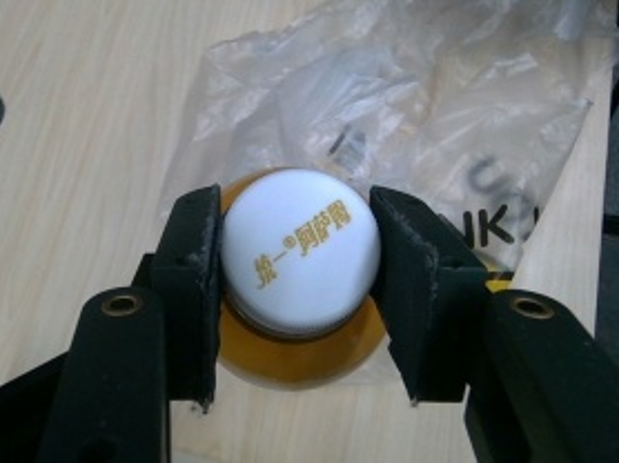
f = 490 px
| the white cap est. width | 2.9 centimetres |
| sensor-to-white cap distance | 8.7 centimetres |
